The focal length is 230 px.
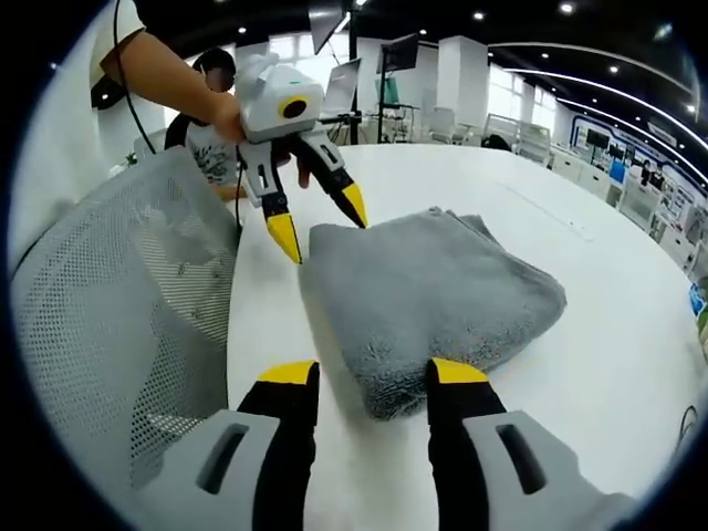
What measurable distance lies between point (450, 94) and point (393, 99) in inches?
103.28

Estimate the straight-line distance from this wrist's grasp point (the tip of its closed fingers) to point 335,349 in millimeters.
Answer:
58

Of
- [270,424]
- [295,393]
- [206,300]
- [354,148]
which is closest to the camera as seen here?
[270,424]

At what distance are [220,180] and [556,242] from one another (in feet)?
3.894

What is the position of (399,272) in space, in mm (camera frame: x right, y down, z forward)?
(27, 9, 175)

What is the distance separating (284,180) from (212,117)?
0.975 feet

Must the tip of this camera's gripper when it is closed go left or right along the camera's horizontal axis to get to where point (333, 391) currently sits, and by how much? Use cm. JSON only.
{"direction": "left", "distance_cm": 3.3}

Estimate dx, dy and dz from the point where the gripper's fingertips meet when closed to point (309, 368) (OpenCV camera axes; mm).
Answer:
(-37, -6, -30)

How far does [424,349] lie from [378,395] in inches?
1.47

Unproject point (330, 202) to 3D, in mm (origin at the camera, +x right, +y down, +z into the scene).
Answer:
(-58, -98, 387)

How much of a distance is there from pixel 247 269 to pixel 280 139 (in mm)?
150

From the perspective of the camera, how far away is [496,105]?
3.902 m

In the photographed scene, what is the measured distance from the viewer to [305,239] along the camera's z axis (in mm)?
296

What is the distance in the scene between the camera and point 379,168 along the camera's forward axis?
1.824ft

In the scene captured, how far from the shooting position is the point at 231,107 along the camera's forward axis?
0.192 meters

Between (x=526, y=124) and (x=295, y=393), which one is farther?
(x=526, y=124)

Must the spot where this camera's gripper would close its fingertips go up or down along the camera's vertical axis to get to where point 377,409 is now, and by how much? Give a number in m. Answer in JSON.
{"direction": "down", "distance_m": 0.030}

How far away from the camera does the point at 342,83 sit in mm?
789

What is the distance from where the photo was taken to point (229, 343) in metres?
0.169

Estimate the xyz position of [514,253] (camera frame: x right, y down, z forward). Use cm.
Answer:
(20.2, -0.9, 26.9)

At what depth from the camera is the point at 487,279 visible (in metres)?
0.157

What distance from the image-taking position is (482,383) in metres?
0.079

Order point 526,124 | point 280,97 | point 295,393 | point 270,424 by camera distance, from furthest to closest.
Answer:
point 526,124 > point 280,97 > point 295,393 > point 270,424

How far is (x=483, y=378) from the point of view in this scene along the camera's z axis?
3.24 inches

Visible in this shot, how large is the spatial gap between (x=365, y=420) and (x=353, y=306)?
0.260 feet

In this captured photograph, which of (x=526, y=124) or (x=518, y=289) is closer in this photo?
(x=518, y=289)
